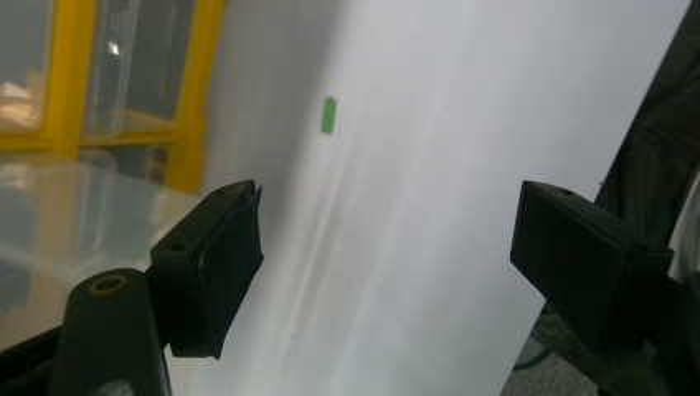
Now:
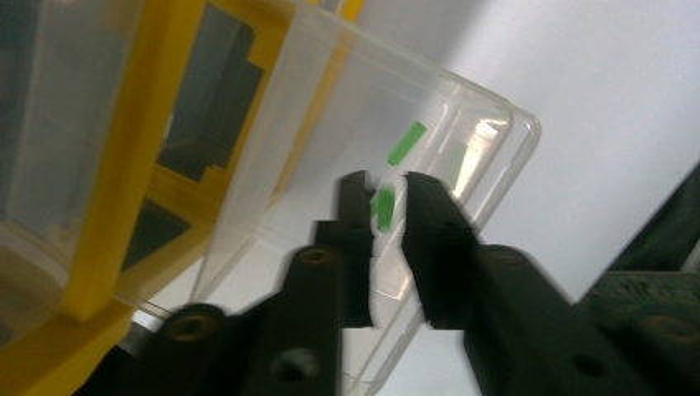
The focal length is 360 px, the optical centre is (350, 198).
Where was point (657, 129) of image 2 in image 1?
[542, 165]
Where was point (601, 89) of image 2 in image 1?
[470, 133]
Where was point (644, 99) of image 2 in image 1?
[518, 136]
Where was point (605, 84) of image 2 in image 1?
[472, 128]
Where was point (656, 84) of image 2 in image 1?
[525, 119]
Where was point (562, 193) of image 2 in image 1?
[460, 249]
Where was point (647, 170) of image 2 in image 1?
hidden
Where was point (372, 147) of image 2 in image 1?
hidden
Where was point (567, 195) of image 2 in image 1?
[466, 250]
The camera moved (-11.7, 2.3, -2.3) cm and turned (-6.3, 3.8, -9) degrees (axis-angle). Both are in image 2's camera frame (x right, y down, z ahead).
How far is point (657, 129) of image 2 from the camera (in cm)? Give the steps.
Match in image 1: (542, 165)
Lens distortion: small
Corrected for the turn = (542, 165) rotated by (6.3, -3.8, 9) degrees = (520, 155)
Disparity in x = 520 - 657 = -137 px
Pixels from centre = 520 - 350 = 170 px
Depth = (focal length * move right - pixels from centre * move ahead) / disparity = (360 * (-11.7) - 170 * (-2.3)) / (-137) = (-4212 - (-391)) / (-137) = -3821 / (-137) = 27.9 cm
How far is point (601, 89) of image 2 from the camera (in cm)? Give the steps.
Match in image 1: (470, 133)
Lens distortion: small
Corrected for the turn = (470, 133) rotated by (6.3, -3.8, 9) degrees = (458, 111)
Disparity in x = 458 - 601 = -143 px
Pixels from centre = 458 - 350 = 108 px
Depth = (focal length * move right - pixels from centre * move ahead) / disparity = (360 * (-11.7) - 108 * (-2.3)) / (-143) = (-4212 - (-248.4)) / (-143) = -3963.6 / (-143) = 27.7 cm
